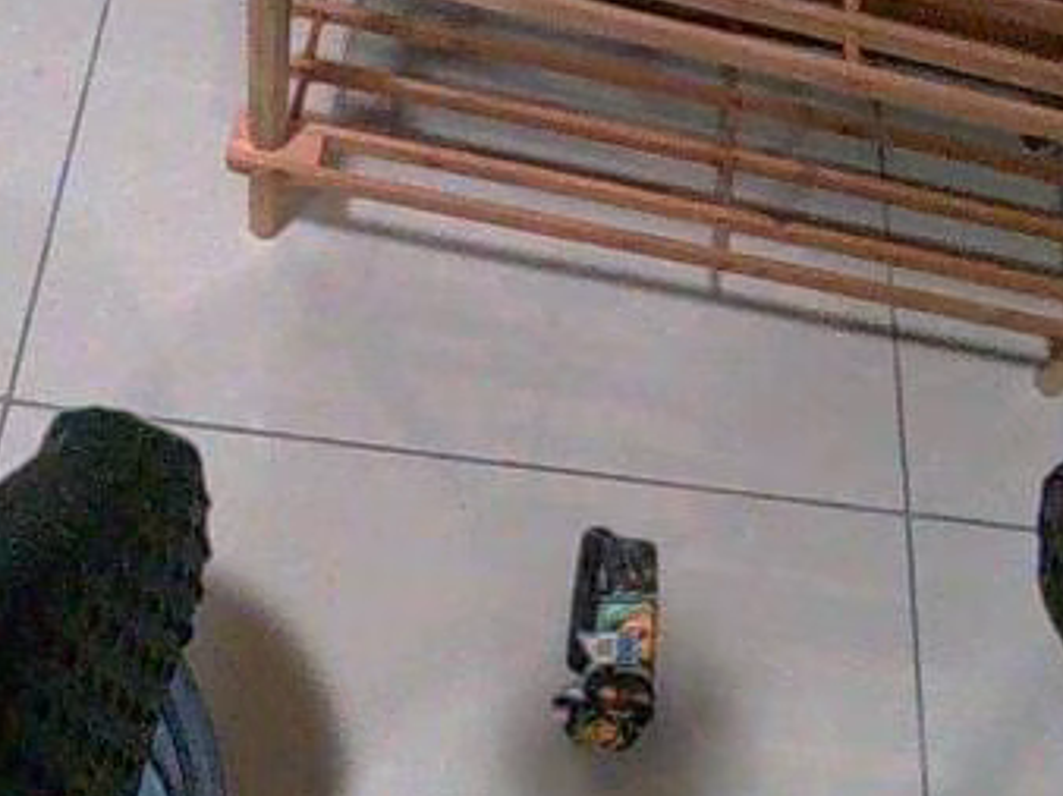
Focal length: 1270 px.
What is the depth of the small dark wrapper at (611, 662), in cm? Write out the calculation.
Physical span ≈ 11.5 cm
Edges: (597, 746), (632, 538)
Span in the image = sqrt((632 - 597)^2 + (746 - 538)^2) = 211 px
Depth = focal length * physical span / span in the image = 1270 * 11.5 / 211 = 69.2 cm
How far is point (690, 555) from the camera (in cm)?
74.5
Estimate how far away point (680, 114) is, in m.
0.855
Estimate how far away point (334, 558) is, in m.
0.706
